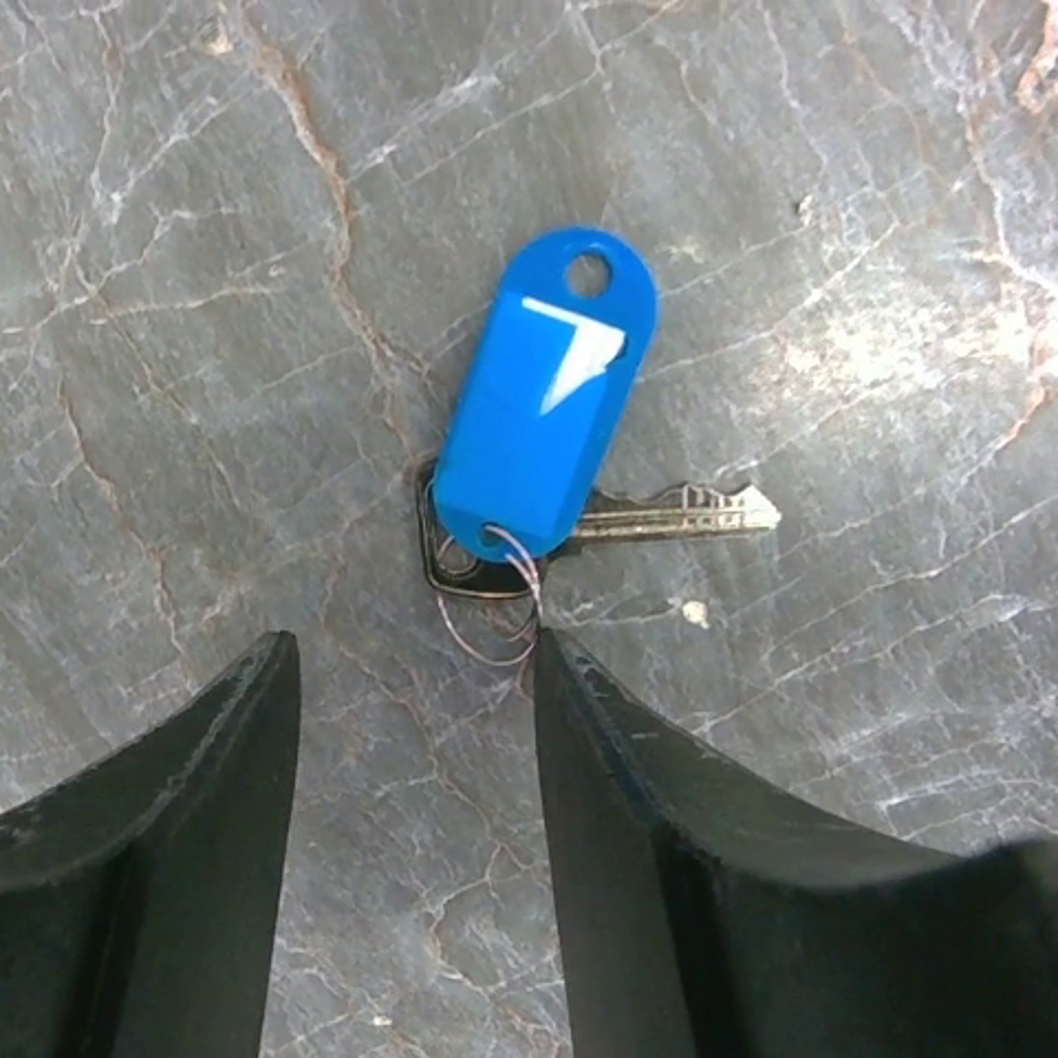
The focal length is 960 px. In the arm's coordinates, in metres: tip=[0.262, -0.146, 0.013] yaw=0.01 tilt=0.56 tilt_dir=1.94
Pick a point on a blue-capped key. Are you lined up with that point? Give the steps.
Blue-capped key: pixel (565, 342)
Going straight down, the gripper lands at: (422, 635)
Error right in the image: about 0.021 m
Error up in the image: about 0.049 m
Image right, in the arm's axes = (cos(yaw), sin(yaw)) = (cos(0.01), sin(0.01)) = (1.000, 0.010)
Image up, in the arm's axes = (-sin(yaw), cos(yaw)) = (-0.010, 1.000)
Move = error right * image right + error up * image up = 0.021 * (1.000, 0.010) + 0.049 * (-0.010, 1.000) = (0.021, 0.049) m
Target = tip + move = (0.262, -0.146) + (0.021, 0.049) = (0.283, -0.097) m
Length of the move = sqrt(0.021^2 + 0.049^2) = 0.053 m
Lined up (within 0.02 m)? 0.053 >= 0.02, so no
